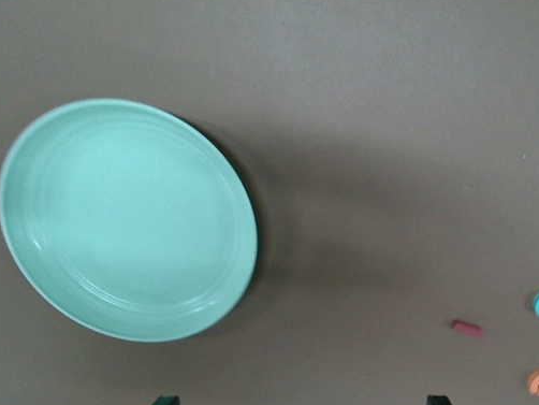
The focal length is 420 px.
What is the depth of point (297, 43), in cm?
30.2
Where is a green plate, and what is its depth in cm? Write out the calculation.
Position in the image: (126, 213)
Endpoints: (5, 159), (249, 281)
Span in pixels = √((249 − 5)² + (281 − 159)²) = 273 px
Physical span ≈ 20.1 cm
Depth = focal length × physical span ÷ span in pixels = 420 × 20.1 ÷ 273 = 30.9 cm
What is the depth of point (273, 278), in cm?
36.7
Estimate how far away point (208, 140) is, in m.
0.326
